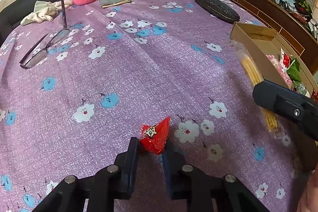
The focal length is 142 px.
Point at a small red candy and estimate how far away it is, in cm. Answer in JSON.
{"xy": [155, 133], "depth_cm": 10.8}
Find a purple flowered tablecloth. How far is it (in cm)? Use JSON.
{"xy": [128, 69], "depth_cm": 17.5}
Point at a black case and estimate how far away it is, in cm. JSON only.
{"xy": [216, 8], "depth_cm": 26.5}
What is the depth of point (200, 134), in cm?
13.6
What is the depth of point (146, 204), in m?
0.102
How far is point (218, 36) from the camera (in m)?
0.230
